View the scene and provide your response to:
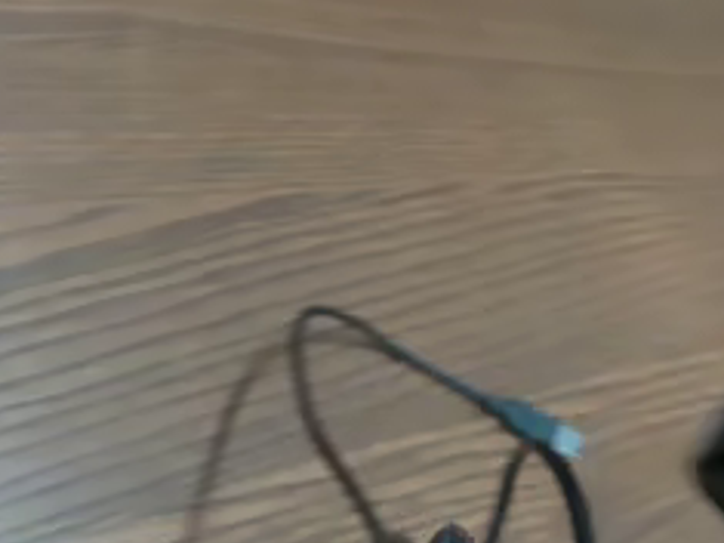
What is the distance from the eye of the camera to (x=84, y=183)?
1.289 ft

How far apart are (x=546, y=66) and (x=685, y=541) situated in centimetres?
31.5

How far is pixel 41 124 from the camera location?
39.7cm

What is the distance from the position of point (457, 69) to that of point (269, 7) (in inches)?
4.91

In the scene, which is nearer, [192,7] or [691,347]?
[192,7]

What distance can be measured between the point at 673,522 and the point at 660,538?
0.01 metres

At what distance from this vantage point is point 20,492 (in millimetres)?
317

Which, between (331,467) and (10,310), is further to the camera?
(331,467)

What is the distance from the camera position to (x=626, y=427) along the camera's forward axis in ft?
1.64

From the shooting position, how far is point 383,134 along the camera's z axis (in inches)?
20.21

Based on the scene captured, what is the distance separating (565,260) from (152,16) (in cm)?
24.9

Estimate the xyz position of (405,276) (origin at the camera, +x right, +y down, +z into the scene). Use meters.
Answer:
(0.020, 0.002, 0.467)

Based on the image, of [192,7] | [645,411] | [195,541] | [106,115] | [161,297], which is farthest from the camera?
[645,411]

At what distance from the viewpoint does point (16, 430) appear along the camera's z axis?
0.33m

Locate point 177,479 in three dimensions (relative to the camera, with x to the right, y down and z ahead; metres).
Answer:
(-0.064, 0.072, 0.349)

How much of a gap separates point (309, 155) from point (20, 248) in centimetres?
15.5

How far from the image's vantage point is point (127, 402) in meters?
0.35

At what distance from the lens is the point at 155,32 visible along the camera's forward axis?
0.46 m

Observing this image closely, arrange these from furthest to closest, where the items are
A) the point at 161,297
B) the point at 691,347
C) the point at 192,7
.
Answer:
the point at 691,347 → the point at 192,7 → the point at 161,297

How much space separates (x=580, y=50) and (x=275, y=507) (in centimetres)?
43.7

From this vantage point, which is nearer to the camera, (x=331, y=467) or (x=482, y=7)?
(x=331, y=467)

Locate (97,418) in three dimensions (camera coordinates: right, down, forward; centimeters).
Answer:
(-9.0, 5.0, 34.5)

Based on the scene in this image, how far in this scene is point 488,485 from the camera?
426 mm
